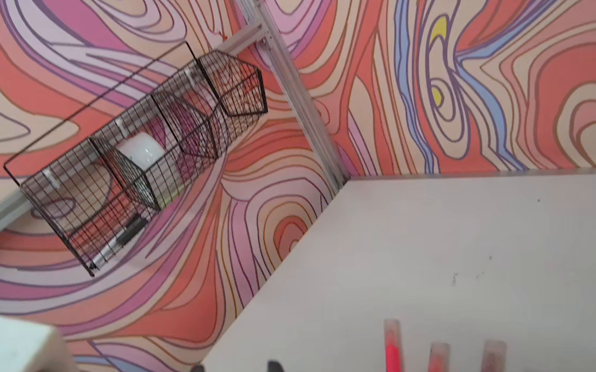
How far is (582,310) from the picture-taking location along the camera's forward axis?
1.374 ft

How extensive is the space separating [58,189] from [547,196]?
688mm

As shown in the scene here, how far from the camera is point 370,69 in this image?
2.315 ft

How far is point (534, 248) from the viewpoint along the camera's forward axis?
0.501 m

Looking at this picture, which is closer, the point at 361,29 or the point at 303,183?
the point at 361,29

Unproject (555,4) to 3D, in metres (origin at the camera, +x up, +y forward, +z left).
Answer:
(0.211, 0.509, -0.309)

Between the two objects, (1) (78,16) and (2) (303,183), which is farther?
(2) (303,183)

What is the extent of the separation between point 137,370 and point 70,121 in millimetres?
408

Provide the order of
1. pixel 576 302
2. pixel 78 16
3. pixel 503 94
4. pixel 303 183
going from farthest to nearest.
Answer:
pixel 303 183, pixel 503 94, pixel 78 16, pixel 576 302

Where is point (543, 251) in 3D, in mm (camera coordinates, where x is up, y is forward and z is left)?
(-72, 490, -281)

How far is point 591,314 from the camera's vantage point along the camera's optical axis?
41.2 cm

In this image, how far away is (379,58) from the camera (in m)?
0.684

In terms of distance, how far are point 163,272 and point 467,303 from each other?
460mm

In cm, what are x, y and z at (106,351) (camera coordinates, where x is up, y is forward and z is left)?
(-25.6, 55.2, 31.5)

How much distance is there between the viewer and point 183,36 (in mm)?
646

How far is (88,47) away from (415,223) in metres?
0.598

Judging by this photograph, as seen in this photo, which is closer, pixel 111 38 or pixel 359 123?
pixel 111 38

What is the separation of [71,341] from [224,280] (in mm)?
281

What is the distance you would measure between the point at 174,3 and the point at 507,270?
64.7 centimetres

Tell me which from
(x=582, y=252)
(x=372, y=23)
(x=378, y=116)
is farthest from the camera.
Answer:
(x=378, y=116)

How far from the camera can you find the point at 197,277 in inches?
26.16

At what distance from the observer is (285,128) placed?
81.2cm

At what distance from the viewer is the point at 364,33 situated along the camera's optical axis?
26.32 inches
